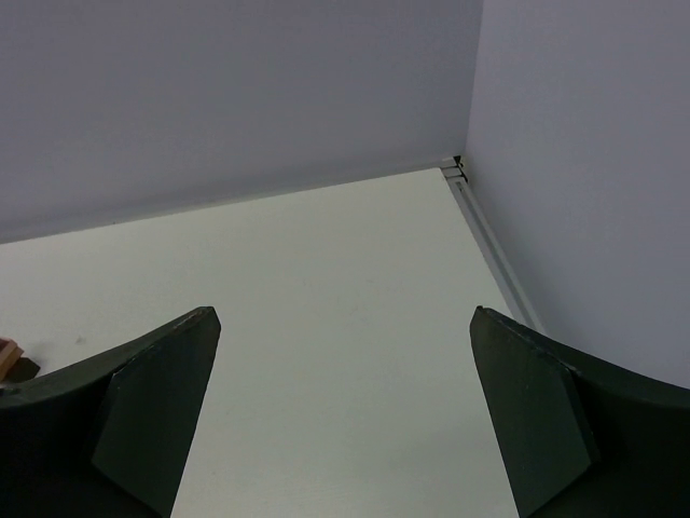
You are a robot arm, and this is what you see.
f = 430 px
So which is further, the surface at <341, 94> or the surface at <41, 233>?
surface at <41, 233>
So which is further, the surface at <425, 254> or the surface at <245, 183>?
surface at <245, 183>
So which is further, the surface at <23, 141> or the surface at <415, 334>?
surface at <23, 141>
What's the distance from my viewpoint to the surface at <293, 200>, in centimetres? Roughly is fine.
78
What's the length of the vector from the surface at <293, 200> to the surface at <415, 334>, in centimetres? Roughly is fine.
35
